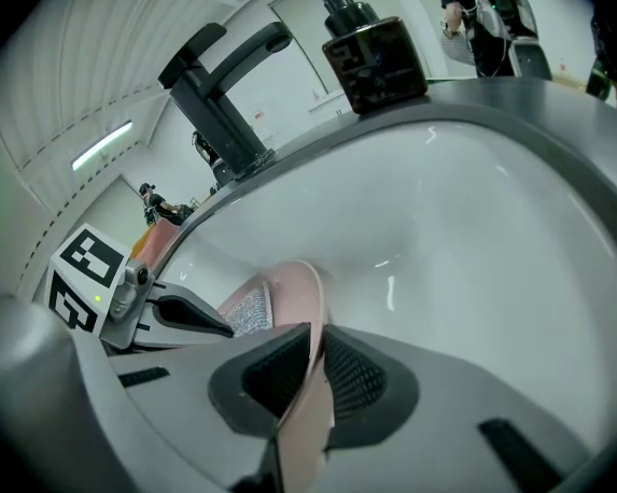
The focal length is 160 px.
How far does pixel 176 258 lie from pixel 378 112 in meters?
0.388

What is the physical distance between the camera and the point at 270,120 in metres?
2.185

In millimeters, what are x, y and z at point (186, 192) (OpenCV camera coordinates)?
(-3266, -1456, 3708)

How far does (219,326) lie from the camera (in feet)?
0.545

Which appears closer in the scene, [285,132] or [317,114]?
[317,114]

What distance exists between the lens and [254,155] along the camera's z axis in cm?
18.1

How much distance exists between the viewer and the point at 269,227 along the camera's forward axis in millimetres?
202

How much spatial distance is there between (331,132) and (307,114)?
9.025 feet

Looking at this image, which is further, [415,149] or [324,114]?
[324,114]

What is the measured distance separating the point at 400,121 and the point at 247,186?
0.165 m

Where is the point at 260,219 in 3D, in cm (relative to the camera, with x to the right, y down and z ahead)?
(-6.1, -3.5, 20.0)

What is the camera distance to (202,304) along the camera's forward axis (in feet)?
0.588

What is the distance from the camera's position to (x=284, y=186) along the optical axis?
0.163 m

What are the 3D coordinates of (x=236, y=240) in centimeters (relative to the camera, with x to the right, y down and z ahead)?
(-11.2, -0.9, 24.2)

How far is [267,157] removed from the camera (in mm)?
186

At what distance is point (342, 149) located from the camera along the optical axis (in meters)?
0.123

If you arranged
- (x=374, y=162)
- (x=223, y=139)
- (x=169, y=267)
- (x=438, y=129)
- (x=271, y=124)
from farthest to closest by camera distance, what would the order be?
(x=271, y=124)
(x=169, y=267)
(x=223, y=139)
(x=374, y=162)
(x=438, y=129)

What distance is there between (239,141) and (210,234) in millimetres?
167

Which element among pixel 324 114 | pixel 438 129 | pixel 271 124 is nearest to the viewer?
pixel 438 129

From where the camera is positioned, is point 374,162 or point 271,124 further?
point 271,124

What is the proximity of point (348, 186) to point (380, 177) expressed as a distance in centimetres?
2.9

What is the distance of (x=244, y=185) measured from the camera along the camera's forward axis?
0.586 feet

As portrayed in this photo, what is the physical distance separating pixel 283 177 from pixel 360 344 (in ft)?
0.512
